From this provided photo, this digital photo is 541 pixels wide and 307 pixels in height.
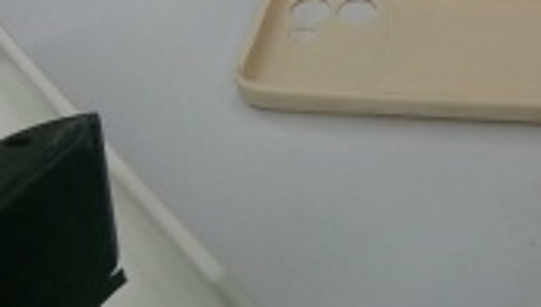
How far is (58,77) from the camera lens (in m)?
0.31

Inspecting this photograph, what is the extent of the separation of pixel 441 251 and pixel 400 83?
0.08 metres

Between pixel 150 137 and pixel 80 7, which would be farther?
pixel 80 7

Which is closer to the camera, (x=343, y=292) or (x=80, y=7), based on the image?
(x=343, y=292)

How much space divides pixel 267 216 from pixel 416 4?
12.3 cm

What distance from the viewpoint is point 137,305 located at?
224mm

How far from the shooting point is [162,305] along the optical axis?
220mm

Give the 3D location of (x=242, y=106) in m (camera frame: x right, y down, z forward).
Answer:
(-0.010, -0.019, 0.276)

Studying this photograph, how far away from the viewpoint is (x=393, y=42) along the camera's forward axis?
0.927 ft

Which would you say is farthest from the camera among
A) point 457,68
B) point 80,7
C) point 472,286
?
point 80,7

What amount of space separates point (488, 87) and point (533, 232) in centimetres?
6.6

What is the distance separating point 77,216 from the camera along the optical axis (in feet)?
0.29

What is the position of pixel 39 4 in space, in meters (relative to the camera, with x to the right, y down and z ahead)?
(-0.110, -0.073, 0.349)

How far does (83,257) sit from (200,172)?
16.9cm

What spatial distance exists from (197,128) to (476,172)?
0.352ft

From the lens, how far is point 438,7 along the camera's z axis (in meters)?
0.29

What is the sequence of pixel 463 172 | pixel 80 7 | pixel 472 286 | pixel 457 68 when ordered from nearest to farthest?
pixel 472 286
pixel 463 172
pixel 457 68
pixel 80 7

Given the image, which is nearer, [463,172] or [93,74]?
[463,172]

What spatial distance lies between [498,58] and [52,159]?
0.22 meters

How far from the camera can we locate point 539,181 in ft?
0.74

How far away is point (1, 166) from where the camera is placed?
0.08 meters

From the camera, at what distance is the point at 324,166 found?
0.814 feet

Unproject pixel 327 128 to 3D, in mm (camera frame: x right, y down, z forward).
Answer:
(22, -10, 259)
